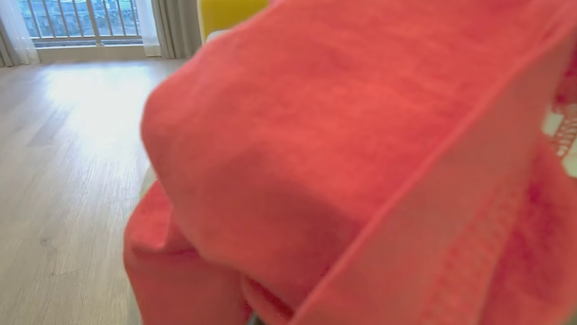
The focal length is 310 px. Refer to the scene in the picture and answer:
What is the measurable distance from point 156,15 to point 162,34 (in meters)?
0.199

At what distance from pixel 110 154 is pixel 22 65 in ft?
8.392

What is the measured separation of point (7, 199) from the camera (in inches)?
44.03

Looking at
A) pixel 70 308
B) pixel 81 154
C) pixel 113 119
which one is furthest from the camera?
pixel 113 119

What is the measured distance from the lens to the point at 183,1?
3519mm

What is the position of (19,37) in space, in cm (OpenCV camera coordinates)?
(-247.6, -115.7, 307.2)

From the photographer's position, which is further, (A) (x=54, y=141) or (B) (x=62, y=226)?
(A) (x=54, y=141)

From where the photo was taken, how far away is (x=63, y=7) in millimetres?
3297

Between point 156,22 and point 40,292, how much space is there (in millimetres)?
3398

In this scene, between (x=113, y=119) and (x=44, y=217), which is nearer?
(x=44, y=217)

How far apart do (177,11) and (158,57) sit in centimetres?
54.9

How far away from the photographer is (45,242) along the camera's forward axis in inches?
36.09

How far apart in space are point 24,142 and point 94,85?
1056 millimetres

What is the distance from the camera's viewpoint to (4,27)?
294.6cm

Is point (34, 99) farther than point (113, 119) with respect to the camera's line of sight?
Yes

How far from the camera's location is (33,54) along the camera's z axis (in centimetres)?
318.2

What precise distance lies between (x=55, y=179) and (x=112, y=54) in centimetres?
268.7

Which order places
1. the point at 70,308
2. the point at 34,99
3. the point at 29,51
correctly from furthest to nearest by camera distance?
the point at 29,51, the point at 34,99, the point at 70,308

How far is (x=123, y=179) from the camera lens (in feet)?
3.989

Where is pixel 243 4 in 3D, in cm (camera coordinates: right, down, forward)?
(-39.2, -141.0, 282.4)

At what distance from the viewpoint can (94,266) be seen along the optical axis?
82.9 centimetres

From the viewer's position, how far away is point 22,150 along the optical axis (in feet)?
4.774

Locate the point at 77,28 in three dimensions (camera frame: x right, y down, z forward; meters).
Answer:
(-2.164, -1.381, 3.409)
